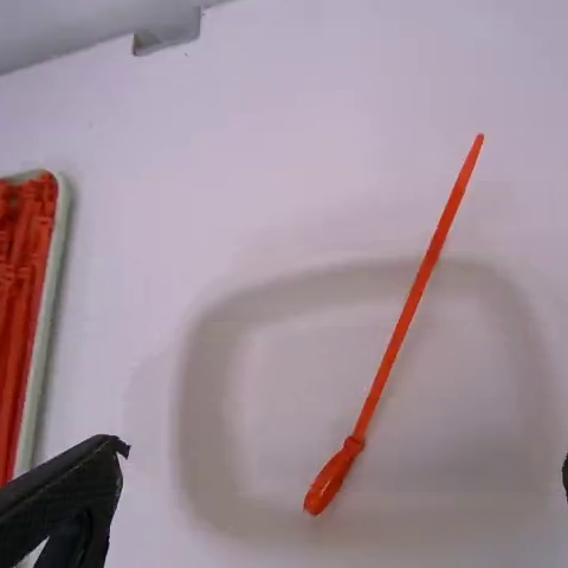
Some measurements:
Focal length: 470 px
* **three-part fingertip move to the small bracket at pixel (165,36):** left by 6.2 in, up by 3.8 in, forward by 15.2 in
